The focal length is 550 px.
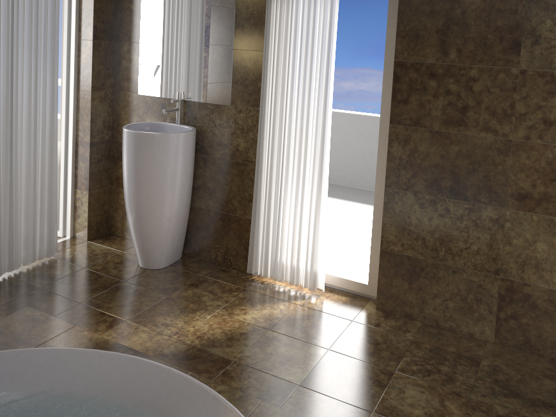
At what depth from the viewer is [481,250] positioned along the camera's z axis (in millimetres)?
2977

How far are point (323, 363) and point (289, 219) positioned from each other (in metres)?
0.91

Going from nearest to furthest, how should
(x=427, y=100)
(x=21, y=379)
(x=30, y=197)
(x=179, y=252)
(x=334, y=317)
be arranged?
1. (x=21, y=379)
2. (x=427, y=100)
3. (x=334, y=317)
4. (x=30, y=197)
5. (x=179, y=252)

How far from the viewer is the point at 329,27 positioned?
118 inches

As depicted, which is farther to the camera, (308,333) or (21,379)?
(308,333)

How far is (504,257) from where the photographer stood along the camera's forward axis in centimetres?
293

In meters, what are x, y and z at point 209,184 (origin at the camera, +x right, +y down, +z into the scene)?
(-0.45, -0.16, 3.71)

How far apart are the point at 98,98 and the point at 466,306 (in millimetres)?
2703

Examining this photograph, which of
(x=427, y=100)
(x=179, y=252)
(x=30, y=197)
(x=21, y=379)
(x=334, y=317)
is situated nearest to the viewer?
(x=21, y=379)

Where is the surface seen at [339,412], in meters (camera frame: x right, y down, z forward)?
(0.25, 0.81, 2.49)

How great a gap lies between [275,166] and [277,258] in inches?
22.4

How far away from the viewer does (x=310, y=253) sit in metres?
3.43

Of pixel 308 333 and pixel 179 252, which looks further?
pixel 179 252

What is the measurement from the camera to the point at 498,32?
2.65 metres

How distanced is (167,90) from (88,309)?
1.45 m

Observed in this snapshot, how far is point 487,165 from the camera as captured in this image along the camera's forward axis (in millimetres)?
2844

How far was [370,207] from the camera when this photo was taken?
17.5 ft

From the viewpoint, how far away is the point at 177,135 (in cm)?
336

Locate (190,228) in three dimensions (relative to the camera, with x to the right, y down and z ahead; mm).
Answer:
(-596, 126, 3868)

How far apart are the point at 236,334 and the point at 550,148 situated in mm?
1818

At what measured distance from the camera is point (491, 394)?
8.71 ft

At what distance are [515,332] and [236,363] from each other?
1.42 meters

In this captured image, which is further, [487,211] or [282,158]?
[282,158]
